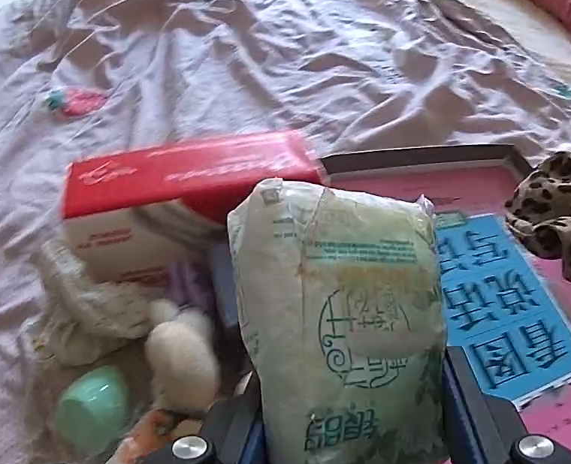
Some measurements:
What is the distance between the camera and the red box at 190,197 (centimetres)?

29.0 centimeters

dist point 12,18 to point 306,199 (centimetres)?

69.0 centimeters

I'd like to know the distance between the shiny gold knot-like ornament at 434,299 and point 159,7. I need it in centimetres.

Not in the image

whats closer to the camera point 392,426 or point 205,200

Point 392,426

